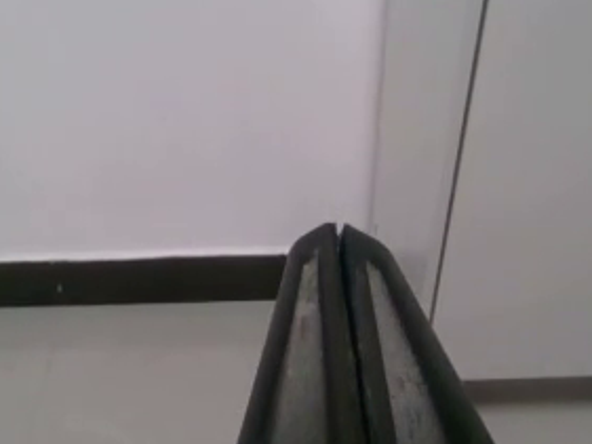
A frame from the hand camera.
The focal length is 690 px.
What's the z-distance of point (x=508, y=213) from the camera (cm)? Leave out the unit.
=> 46.8
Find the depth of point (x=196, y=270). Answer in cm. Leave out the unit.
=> 78.0
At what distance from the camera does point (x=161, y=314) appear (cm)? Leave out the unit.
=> 78.8
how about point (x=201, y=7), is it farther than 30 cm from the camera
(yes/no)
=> yes
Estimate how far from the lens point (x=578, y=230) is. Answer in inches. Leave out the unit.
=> 19.0
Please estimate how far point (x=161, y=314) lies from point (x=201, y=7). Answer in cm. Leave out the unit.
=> 34.6
